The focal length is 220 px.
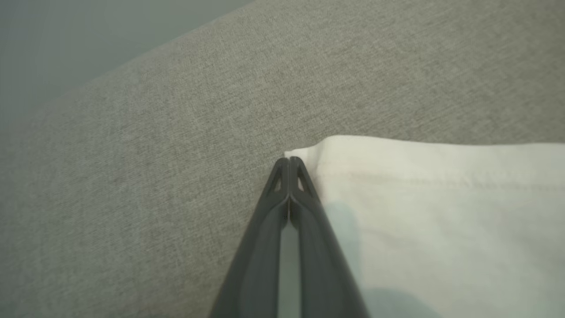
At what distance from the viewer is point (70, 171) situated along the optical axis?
0.415 ft

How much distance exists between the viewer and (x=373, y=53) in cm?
12.2

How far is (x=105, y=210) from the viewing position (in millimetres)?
113

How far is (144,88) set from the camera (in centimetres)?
14.4

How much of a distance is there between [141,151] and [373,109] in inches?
5.16

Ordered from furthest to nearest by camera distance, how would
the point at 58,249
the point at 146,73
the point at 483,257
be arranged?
the point at 146,73 > the point at 58,249 > the point at 483,257

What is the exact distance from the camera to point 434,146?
9.9cm

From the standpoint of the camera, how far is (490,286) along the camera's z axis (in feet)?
0.25

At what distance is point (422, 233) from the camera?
0.09m

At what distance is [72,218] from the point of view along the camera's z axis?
115 millimetres

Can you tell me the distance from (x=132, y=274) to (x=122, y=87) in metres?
0.12

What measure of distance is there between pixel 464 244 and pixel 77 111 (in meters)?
0.24

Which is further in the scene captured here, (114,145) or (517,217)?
(114,145)

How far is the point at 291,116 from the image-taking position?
11.5cm

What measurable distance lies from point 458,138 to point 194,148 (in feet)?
0.43

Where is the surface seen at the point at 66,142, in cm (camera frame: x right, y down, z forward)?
(-14.7, -0.6, 13.7)

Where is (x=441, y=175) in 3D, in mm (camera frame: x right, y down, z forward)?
(71, 11, 95)

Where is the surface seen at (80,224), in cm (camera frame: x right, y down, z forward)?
(-11.3, 4.1, 11.2)

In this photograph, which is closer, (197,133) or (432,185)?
(432,185)

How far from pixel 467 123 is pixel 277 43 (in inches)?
4.49

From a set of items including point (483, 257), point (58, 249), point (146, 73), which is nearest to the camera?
point (483, 257)

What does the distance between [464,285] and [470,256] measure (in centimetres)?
1.1
